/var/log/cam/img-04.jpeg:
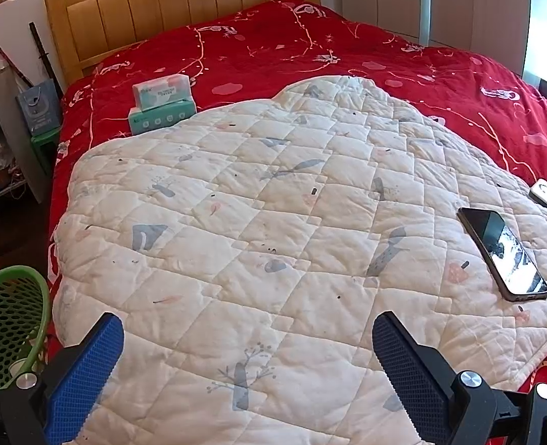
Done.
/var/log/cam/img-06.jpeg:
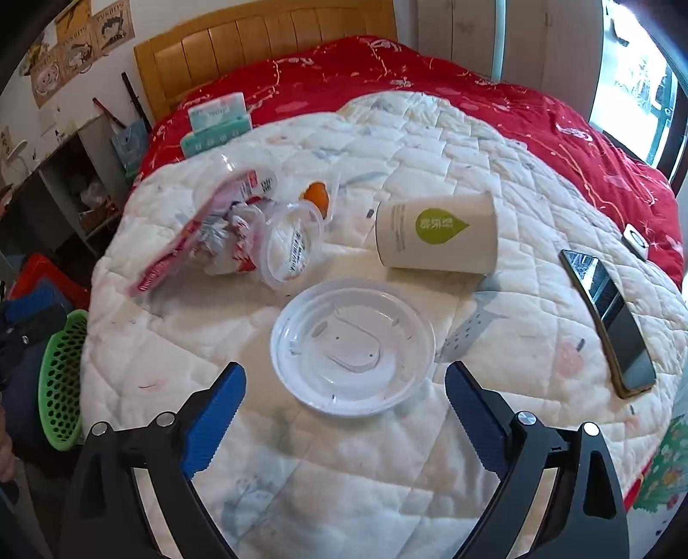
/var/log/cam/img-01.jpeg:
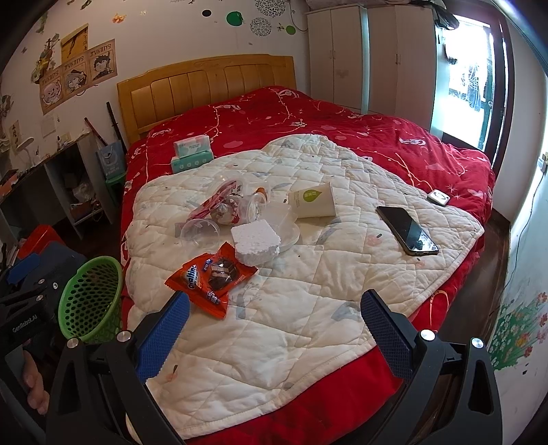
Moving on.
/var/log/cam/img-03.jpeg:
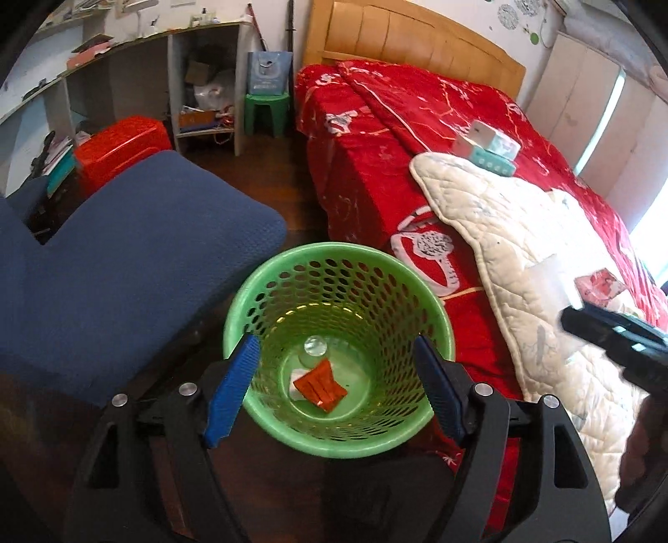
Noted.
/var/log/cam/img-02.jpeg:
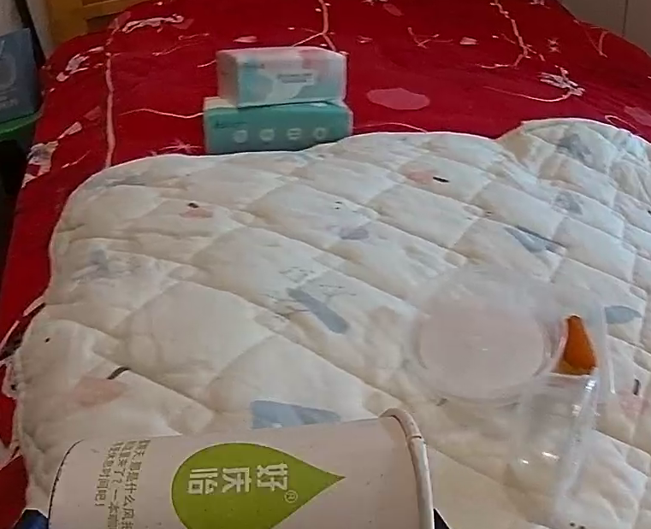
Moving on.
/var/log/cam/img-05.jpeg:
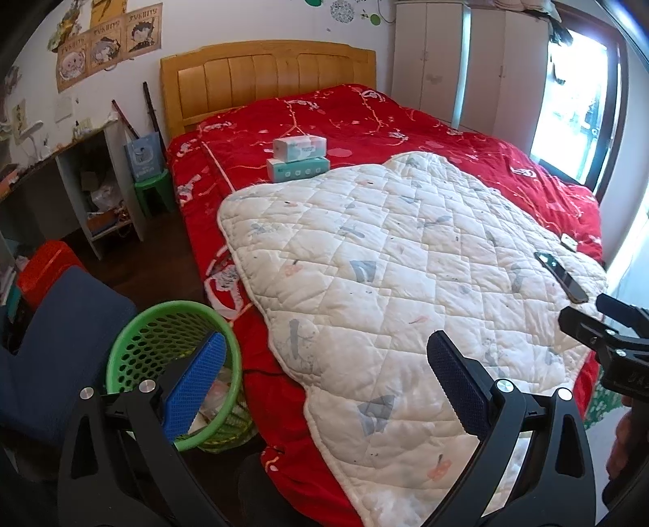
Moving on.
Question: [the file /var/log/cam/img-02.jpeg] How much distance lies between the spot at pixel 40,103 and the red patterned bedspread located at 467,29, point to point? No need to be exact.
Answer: 1.31 m

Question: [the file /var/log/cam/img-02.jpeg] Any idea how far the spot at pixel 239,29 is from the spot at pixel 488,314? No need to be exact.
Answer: 1.03 m

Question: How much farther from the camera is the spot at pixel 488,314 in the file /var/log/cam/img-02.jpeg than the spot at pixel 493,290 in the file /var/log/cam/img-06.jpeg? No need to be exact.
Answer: 0.15 m

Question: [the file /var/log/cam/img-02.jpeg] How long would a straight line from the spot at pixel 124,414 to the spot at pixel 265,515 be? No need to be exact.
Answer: 0.17 m

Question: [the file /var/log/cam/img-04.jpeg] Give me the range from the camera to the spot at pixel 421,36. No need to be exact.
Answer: 1.63 m

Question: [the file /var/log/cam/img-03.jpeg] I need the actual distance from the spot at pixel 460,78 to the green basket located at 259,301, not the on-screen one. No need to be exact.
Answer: 2.00 m

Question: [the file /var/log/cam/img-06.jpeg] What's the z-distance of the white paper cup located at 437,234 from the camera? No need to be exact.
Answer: 0.16 m

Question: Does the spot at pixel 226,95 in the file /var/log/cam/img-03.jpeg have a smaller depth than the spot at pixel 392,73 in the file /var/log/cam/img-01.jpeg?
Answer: Yep

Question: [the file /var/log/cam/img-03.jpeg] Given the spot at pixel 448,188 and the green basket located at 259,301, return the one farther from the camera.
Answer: The spot at pixel 448,188

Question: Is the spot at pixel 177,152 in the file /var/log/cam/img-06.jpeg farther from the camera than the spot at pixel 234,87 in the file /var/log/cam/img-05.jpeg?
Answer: Nope

